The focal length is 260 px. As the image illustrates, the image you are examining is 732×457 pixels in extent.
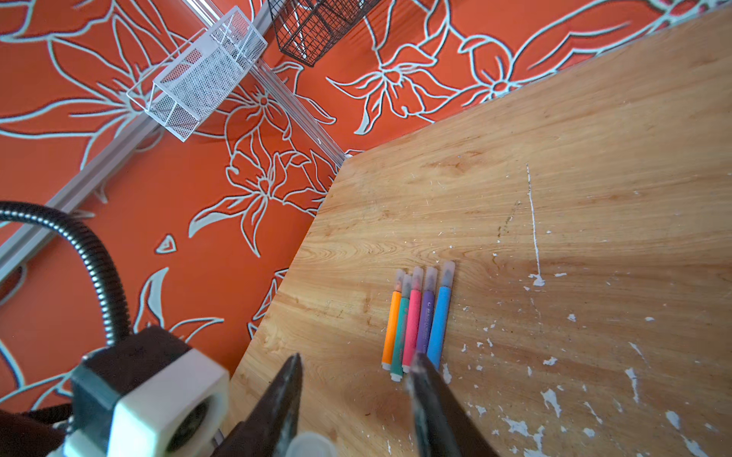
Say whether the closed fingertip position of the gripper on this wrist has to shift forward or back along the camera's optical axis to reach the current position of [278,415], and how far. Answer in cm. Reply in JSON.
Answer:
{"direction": "back", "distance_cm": 2.7}

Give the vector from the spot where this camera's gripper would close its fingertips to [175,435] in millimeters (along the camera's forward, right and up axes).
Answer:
(-2, -64, -22)

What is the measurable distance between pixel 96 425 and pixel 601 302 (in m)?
0.350

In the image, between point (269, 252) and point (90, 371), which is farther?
point (269, 252)

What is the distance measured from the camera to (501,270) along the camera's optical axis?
313 millimetres

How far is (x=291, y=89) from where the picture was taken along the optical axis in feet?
2.461

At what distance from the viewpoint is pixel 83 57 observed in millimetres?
491

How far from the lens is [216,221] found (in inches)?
24.52

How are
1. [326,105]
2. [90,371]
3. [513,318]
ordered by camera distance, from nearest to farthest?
[90,371], [513,318], [326,105]

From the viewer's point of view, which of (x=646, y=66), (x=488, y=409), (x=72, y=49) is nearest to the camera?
(x=488, y=409)

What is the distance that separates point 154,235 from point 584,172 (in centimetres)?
74.7

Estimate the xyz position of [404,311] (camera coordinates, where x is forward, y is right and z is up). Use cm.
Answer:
(35.8, 6.6, -11.8)

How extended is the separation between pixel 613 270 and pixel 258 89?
0.813 metres

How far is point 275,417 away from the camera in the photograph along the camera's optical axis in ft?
0.216

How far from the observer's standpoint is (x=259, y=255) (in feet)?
2.254

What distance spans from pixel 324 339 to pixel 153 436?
0.391 m

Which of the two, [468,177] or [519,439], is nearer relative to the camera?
[519,439]

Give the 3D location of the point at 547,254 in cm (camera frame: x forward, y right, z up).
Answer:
(29.0, 21.5, -3.6)

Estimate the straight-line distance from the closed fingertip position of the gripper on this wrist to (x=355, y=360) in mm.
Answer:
321

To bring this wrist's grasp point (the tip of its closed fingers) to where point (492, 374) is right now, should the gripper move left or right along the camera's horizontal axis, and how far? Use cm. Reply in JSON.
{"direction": "right", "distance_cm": 13.9}

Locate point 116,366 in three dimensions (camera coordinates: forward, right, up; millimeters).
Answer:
(95, -89, -51)

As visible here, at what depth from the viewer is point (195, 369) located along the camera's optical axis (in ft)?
0.330

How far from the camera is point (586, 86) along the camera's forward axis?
1.248 ft

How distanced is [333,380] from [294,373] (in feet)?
1.156

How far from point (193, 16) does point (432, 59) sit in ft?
1.921

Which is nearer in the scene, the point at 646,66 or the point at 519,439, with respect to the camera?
the point at 519,439

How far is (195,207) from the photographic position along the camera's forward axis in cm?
59.6
